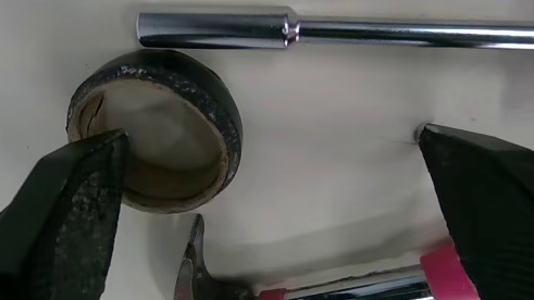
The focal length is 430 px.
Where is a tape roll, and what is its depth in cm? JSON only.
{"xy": [168, 90], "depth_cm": 8.4}
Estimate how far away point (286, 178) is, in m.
0.110
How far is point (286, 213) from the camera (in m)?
0.115
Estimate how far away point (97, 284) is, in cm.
7.7
